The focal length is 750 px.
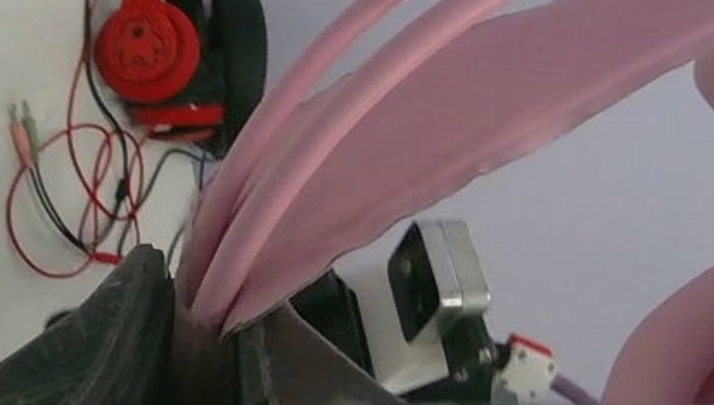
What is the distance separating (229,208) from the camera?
0.364ft

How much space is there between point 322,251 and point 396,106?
0.03 metres

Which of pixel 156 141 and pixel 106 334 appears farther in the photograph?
pixel 156 141

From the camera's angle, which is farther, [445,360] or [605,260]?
[605,260]

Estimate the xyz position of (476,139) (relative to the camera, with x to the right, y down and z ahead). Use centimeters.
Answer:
(1.6, -0.9, 11.0)

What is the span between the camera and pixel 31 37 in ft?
1.72

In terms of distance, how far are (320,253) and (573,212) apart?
70.9 cm

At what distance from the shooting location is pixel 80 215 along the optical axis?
57.8cm

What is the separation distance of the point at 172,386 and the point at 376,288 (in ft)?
0.76

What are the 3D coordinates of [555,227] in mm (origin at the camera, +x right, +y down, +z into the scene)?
(193, 24, 792)

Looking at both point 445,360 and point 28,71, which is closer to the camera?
point 445,360

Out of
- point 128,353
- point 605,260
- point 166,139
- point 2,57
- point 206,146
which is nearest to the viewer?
point 128,353

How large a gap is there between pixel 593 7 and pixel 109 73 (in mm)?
530

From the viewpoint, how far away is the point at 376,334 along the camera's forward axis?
330 mm

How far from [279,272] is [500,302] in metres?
0.75

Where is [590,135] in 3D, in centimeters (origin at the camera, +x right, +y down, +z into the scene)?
(21.6, -6.4, 75.4)

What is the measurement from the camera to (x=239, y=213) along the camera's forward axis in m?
0.11

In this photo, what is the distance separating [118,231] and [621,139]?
18.71 inches

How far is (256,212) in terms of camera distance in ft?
0.35

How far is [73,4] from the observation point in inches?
22.65

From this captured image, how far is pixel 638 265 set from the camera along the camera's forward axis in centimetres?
79.2

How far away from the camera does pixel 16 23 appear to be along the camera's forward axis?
50.5 cm

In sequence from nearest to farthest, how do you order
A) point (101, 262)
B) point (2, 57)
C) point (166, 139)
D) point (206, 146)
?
1. point (2, 57)
2. point (101, 262)
3. point (166, 139)
4. point (206, 146)
